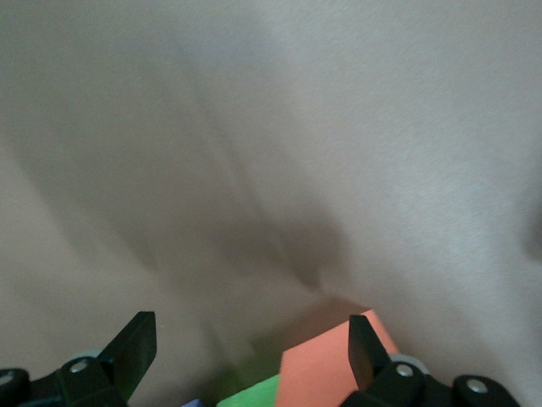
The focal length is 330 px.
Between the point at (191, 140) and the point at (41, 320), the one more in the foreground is the point at (191, 140).
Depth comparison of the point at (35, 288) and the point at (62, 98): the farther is the point at (35, 288).
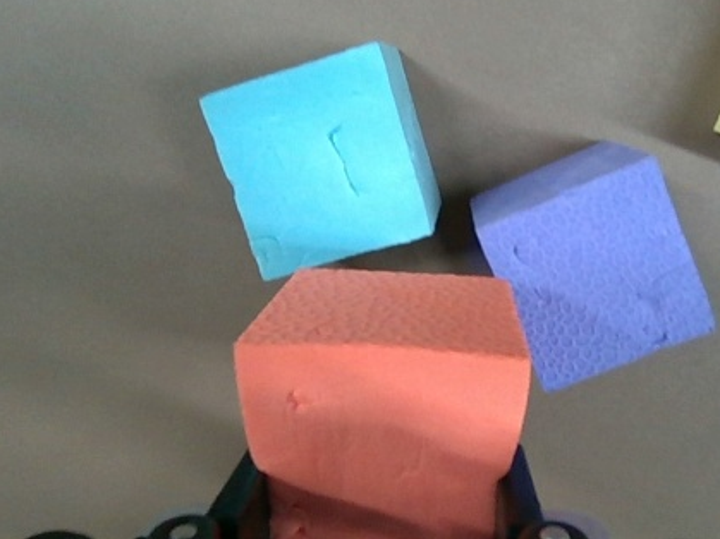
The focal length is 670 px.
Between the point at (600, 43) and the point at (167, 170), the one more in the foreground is the point at (600, 43).
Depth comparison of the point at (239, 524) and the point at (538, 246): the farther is the point at (538, 246).
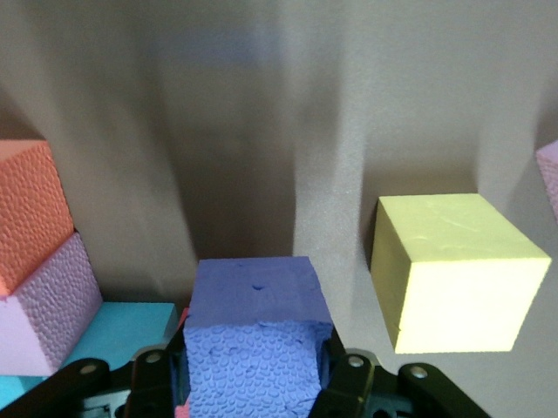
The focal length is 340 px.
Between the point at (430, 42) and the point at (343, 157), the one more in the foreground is the point at (430, 42).
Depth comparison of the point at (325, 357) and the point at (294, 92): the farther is the point at (294, 92).
